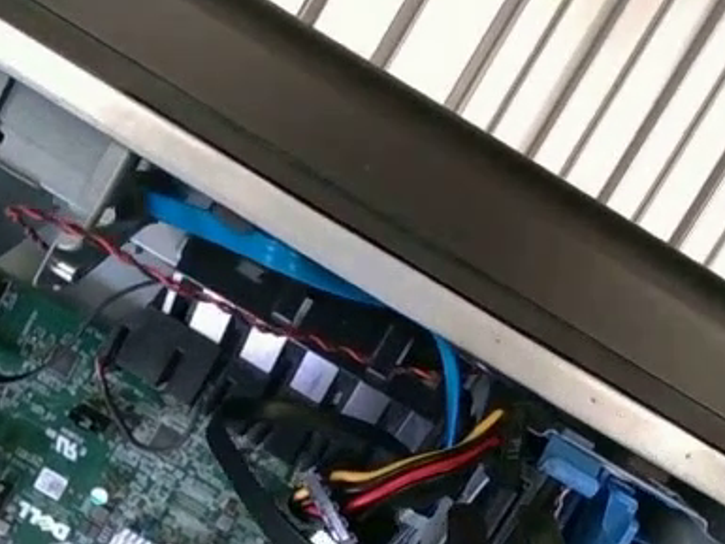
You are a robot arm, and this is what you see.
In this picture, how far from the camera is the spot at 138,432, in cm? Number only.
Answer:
35.5
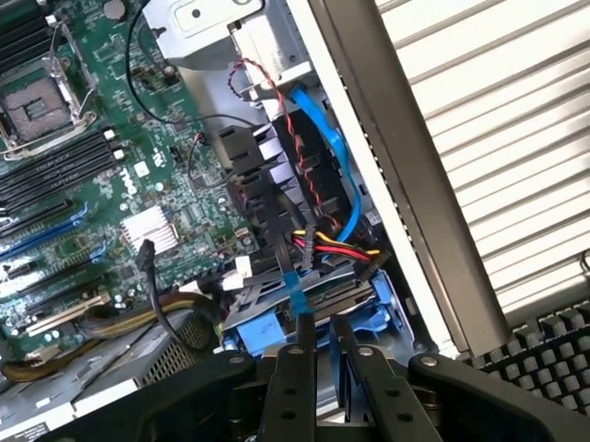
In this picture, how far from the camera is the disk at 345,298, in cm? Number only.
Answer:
23.9
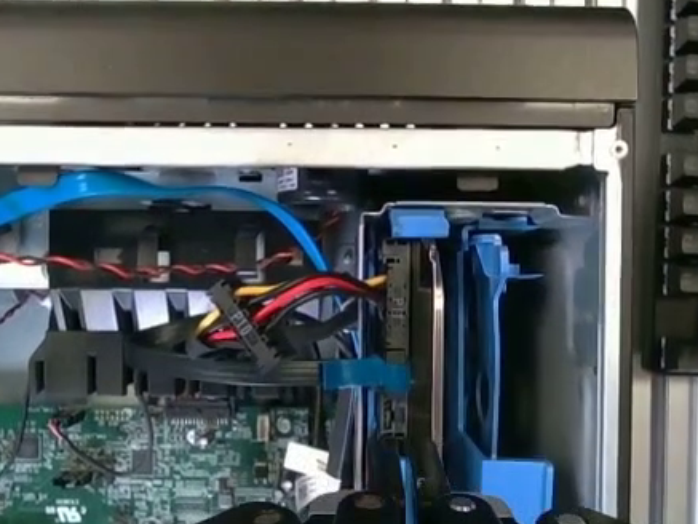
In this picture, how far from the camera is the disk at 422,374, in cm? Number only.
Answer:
19.1
